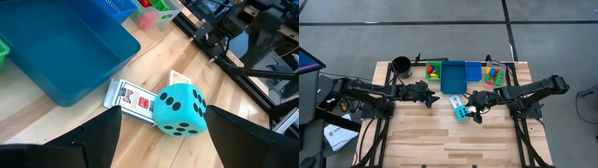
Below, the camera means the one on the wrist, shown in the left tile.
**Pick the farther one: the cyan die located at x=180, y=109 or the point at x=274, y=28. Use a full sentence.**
As for the cyan die located at x=180, y=109 and the point at x=274, y=28, the farther away is the cyan die located at x=180, y=109.

